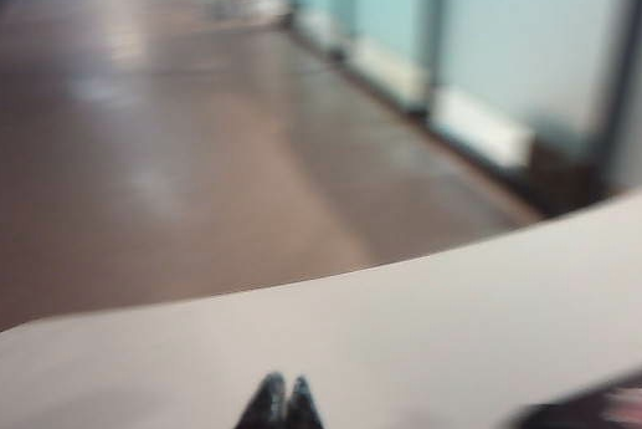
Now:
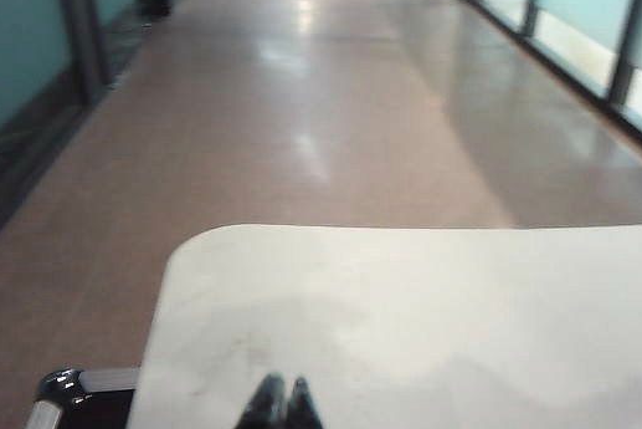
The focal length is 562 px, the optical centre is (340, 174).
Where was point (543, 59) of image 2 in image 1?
[363, 80]
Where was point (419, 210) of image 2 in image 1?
[262, 243]
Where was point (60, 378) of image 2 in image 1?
out of view
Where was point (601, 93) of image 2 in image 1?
[419, 109]
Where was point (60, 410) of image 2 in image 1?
out of view
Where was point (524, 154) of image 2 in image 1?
[356, 173]
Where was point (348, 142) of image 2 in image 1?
[184, 182]
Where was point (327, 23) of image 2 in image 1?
[149, 57]
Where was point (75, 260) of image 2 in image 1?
out of view
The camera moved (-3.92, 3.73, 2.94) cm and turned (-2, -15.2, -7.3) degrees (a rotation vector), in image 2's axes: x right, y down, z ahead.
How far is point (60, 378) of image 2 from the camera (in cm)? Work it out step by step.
In image 1: out of view, so can't triangulate
Estimated depth ~ 57.6 cm
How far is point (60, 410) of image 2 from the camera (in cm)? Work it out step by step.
In image 1: out of view, so can't triangulate
Estimated depth ~ 55.3 cm
